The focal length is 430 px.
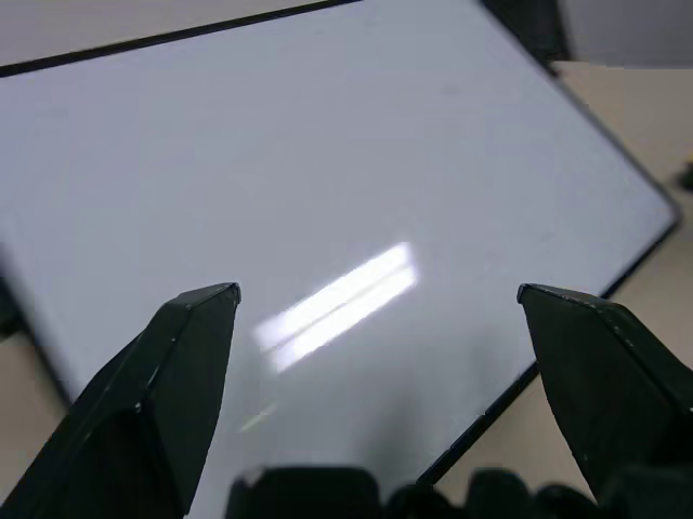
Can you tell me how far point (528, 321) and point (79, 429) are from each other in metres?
0.09

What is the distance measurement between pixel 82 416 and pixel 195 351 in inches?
0.84

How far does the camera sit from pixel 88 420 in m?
0.06

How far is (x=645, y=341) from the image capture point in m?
0.07

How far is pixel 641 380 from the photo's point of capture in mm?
65

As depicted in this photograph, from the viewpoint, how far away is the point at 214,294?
3.50 inches

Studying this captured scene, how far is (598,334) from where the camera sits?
74 millimetres

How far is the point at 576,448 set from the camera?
0.08m

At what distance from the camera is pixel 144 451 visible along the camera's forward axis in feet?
0.21

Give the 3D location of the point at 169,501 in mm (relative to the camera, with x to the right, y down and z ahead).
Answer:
(-29, 39, 69)

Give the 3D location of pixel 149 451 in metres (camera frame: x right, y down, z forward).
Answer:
(-0.029, 0.028, 0.063)

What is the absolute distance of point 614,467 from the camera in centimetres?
7.0

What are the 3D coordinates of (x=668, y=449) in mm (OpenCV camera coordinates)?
(47, 27, 61)

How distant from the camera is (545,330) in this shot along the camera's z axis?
0.09m
